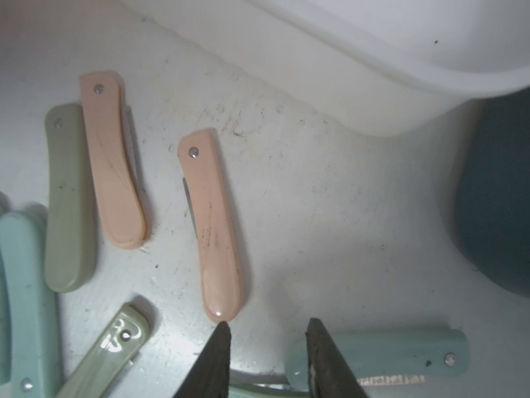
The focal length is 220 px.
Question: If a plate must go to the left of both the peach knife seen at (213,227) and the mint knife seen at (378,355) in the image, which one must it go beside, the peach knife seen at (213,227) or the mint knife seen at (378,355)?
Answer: the peach knife

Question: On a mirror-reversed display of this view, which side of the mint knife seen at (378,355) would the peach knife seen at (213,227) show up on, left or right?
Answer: right

